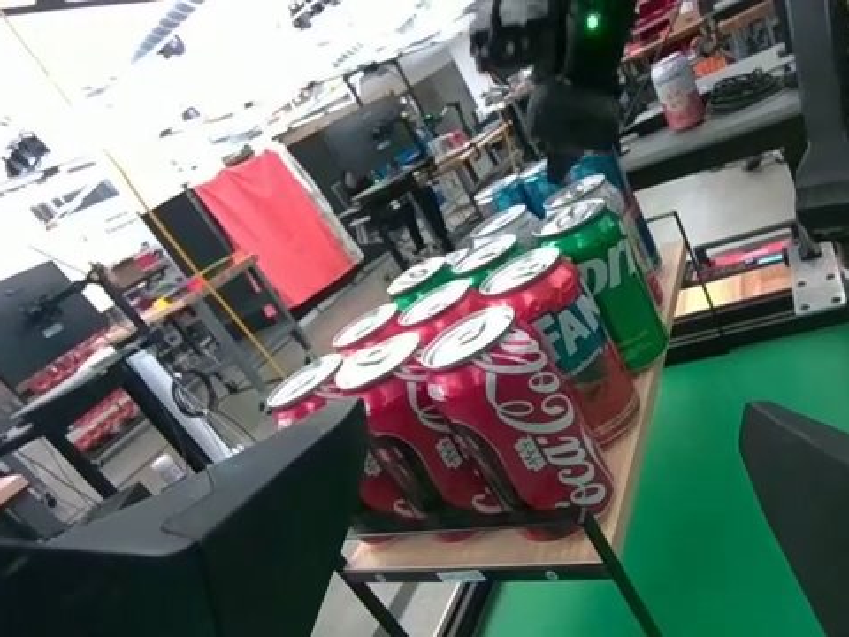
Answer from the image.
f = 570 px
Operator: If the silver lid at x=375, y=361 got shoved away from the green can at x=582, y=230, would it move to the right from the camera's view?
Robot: No.
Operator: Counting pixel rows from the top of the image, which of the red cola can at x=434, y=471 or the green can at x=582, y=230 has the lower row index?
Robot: The green can.
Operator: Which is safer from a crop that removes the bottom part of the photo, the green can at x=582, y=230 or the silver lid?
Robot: The green can.
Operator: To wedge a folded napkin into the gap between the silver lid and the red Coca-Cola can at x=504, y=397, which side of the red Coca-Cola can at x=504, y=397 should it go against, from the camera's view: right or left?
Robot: Left.
